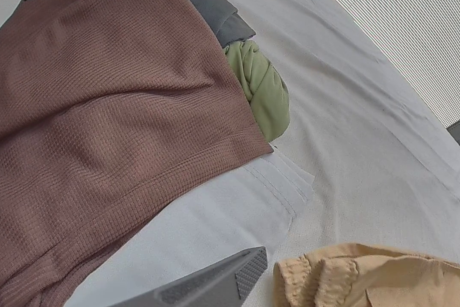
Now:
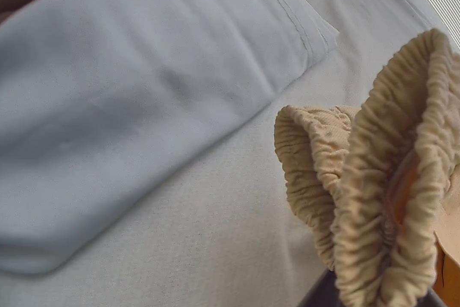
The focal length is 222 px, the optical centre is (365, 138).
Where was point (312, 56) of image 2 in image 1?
[294, 215]
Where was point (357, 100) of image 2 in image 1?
[333, 231]
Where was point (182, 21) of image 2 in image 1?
[208, 240]
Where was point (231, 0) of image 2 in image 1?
[233, 205]
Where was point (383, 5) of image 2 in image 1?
[355, 113]
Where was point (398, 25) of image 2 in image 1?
[367, 128]
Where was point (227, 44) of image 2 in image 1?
[238, 242]
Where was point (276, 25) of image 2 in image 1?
[267, 209]
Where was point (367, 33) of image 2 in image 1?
[340, 157]
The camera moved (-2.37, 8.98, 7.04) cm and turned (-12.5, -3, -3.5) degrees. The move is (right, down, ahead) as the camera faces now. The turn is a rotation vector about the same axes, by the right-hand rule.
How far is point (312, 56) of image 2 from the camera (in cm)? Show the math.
Same point in image 1: (294, 215)
Lens distortion: too large to triangulate
Estimated depth ~ 16.3 cm
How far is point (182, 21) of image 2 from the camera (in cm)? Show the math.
Same point in image 1: (208, 240)
Lens distortion: too large to triangulate
Estimated depth ~ 7.6 cm
